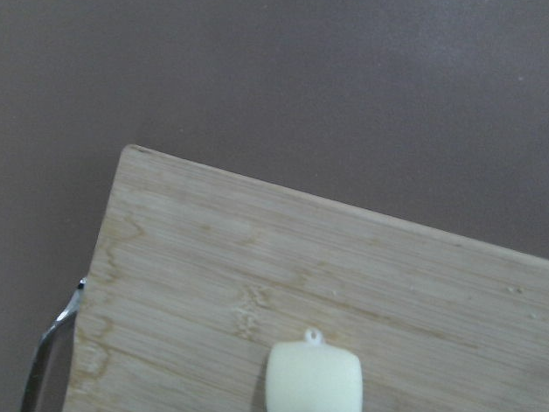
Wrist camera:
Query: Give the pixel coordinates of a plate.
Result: Not in view.
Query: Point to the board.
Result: (215, 261)
